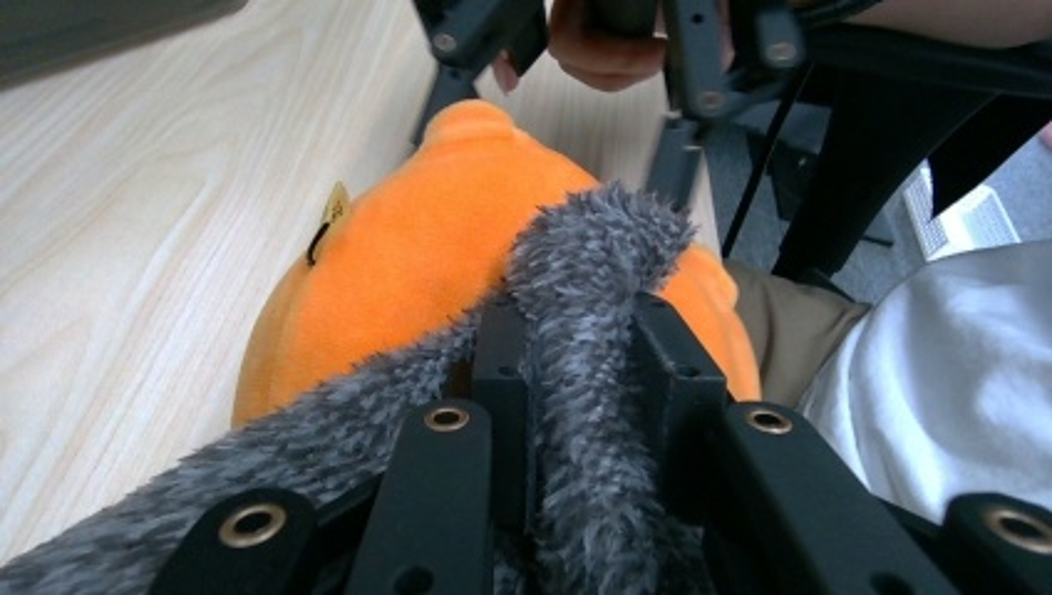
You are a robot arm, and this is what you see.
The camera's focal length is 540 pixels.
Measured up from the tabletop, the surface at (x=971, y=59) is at 0.047 m.
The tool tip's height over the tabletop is 0.084 m.
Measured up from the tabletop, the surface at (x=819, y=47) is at 0.042 m.
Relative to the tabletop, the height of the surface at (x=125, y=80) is 0.000 m.
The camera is 0.177 m above the tabletop.
